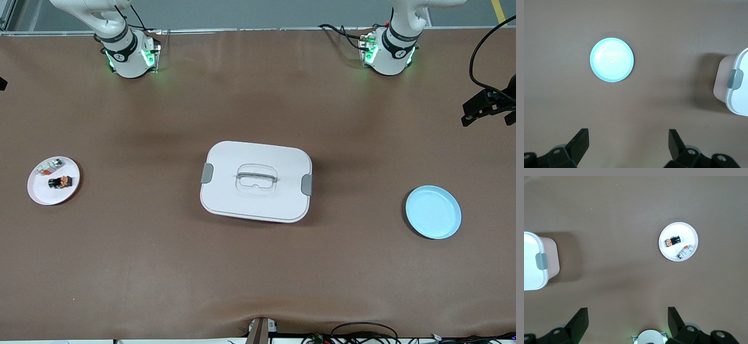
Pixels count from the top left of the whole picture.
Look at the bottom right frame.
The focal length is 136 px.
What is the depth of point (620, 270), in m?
0.687
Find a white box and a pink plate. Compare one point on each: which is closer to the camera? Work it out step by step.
White box: pixel (532, 270), depth ≈ 53.6 cm
Pink plate: pixel (678, 230), depth ≈ 64.0 cm
Compare the depths: 53.6 < 64.0
Answer: white box
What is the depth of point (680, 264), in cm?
67.3
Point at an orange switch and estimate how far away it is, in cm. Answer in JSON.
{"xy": [686, 251], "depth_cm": 62.8}
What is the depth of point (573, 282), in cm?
70.7
